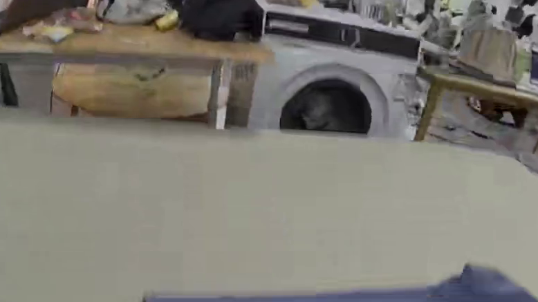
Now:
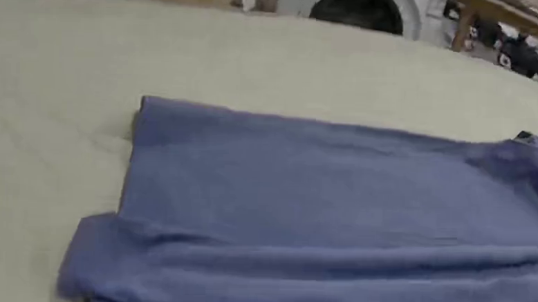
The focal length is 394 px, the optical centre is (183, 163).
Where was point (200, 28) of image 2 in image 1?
[183, 174]
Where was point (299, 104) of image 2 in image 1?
[273, 271]
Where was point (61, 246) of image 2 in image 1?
out of view
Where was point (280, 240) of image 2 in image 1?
out of view
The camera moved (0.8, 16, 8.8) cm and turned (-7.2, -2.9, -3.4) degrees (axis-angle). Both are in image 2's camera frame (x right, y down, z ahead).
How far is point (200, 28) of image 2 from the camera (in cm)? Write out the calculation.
Match in image 1: (183, 174)
Lens distortion: too large to triangulate
Estimated depth ≈ 65.0 cm
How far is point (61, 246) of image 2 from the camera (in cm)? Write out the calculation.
Match in image 1: out of view, so can't triangulate
Estimated depth ≈ 23.9 cm
